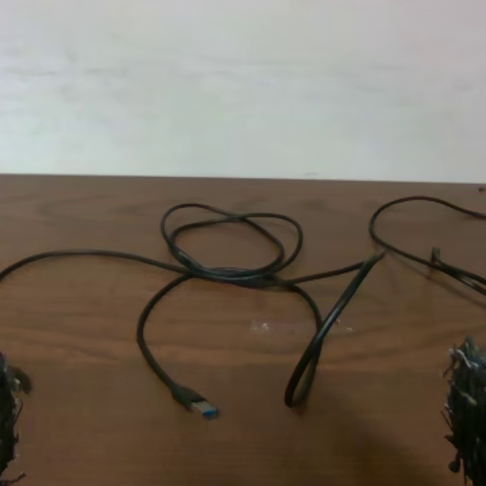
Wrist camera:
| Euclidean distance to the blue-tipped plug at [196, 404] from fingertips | 8.2 in |
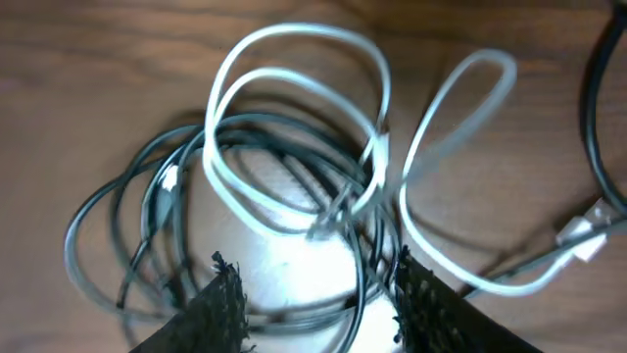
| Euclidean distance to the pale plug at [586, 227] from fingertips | 5.6 in |
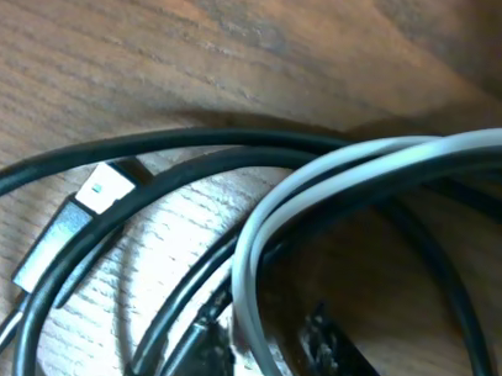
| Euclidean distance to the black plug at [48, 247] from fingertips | 2.4 in |
